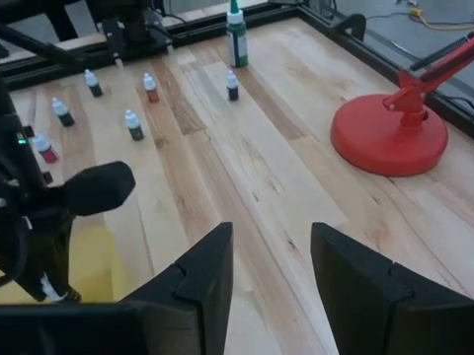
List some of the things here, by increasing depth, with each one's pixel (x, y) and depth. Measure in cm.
1. small dropper bottle: [133, 124]; 47.0 cm
2. small dropper bottle: [60, 109]; 51.1 cm
3. small dropper bottle: [232, 81]; 53.3 cm
4. small dropper bottle: [150, 86]; 54.9 cm
5. green glue bottle: [236, 26]; 56.3 cm
6. small dropper bottle: [91, 80]; 56.7 cm

